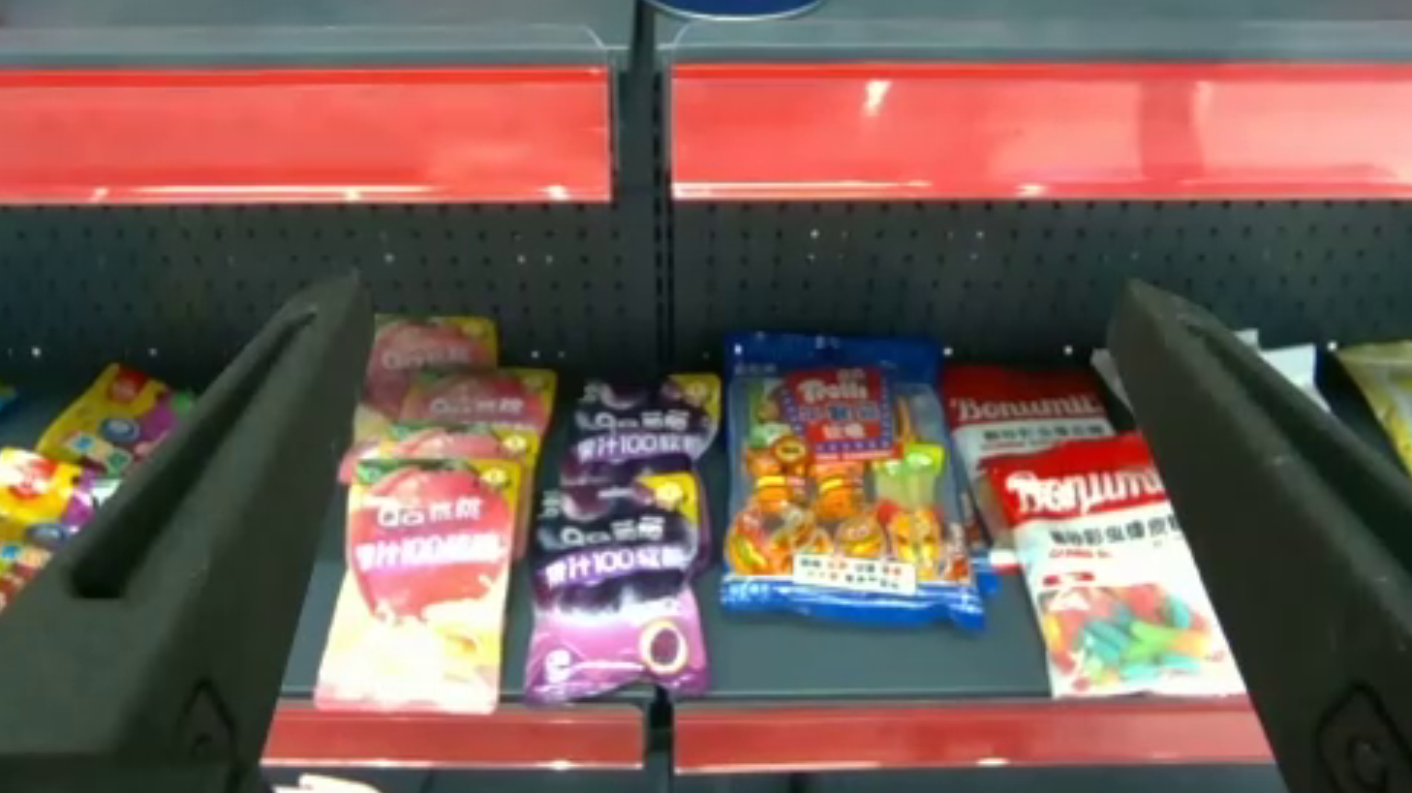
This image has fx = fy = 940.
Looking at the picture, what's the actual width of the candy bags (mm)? ~154 mm
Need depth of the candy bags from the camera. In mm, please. ~621 mm
